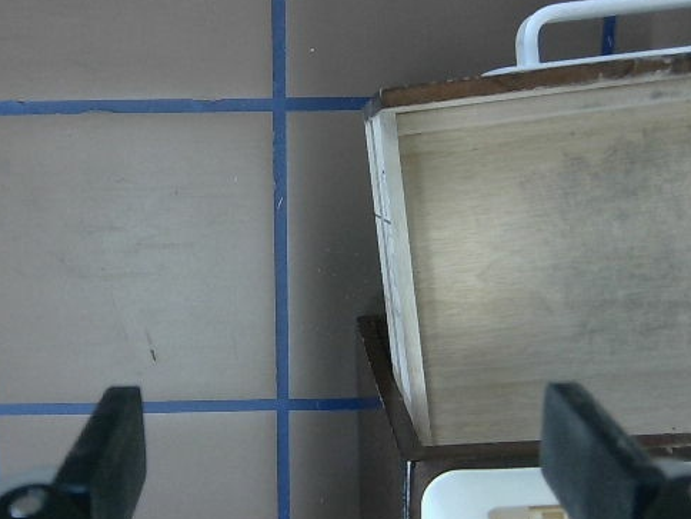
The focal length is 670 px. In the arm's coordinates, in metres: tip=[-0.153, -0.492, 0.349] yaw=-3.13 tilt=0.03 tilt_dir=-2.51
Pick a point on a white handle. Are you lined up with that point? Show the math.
White handle: pixel (670, 0)
Going straight down, the gripper lands at: (308, 193)
Gap right in the image ≈ 0.185 m
Gap up in the image ≈ 0.117 m
Image right, in the arm's axes = (cos(yaw), sin(yaw)) = (cos(-3.13), sin(-3.13)) = (-1.000, -0.012)
Image up, in the arm's axes = (-sin(yaw), cos(yaw)) = (0.012, -1.000)
Move = gap right * image right + gap up * image up = 0.185 * (-1.000, -0.012) + 0.117 * (0.012, -1.000) = (-0.184, -0.119) m
New position = tip + move = (-0.153, -0.492) + (-0.184, -0.119) = (-0.337, -0.611) m
Length of the move = sqrt((-0.184)^2 + (-0.119)^2) = 0.219 m
Lined up (within 0.02 m)? 0.219 >= 0.02, so no
